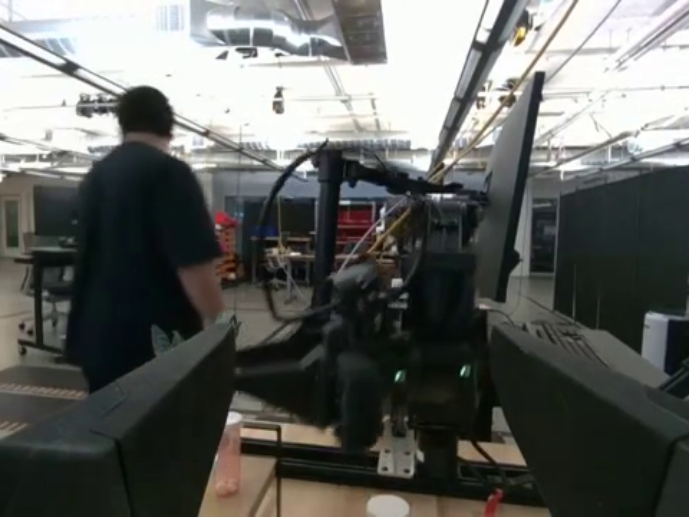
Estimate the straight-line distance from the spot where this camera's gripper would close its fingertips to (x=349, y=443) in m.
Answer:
0.215

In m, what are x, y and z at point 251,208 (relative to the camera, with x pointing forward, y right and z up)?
(5.364, -1.081, 0.575)

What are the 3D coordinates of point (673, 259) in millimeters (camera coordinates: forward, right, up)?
(2972, 2051, -5)

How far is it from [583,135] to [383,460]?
498.1 centimetres

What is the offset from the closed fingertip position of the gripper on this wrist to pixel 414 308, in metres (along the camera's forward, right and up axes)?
(0.293, 0.054, -0.023)

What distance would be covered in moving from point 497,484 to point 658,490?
644 mm

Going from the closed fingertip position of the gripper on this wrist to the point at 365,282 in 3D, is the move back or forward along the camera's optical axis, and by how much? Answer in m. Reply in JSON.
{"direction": "forward", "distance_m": 0.254}

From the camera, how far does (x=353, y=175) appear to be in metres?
1.036

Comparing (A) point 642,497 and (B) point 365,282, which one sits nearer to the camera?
(A) point 642,497

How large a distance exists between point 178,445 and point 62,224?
4.120m

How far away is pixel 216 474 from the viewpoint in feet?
1.201

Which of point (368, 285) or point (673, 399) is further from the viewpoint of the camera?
point (368, 285)

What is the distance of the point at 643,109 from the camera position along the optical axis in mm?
4599

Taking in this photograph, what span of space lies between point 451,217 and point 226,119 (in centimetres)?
504.7

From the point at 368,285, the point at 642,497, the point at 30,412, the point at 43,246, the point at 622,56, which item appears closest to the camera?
the point at 642,497

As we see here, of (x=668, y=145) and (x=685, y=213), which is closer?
(x=685, y=213)

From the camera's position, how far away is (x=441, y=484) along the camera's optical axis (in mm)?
634

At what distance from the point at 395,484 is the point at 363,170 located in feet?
2.118

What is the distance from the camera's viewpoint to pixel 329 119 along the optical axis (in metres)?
5.180

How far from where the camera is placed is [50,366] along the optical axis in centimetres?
344.4

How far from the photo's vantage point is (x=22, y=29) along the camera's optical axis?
3518 millimetres

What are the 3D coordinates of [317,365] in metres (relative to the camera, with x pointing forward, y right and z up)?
(0.334, -0.020, -0.077)

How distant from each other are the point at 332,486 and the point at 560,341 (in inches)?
28.18

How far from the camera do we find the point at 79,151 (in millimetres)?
5202

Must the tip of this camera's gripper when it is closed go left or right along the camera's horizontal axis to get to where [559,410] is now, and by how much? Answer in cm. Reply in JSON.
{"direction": "right", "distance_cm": 3.2}

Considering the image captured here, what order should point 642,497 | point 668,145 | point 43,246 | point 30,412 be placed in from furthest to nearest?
point 668,145 → point 43,246 → point 30,412 → point 642,497

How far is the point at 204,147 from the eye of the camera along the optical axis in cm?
523.3
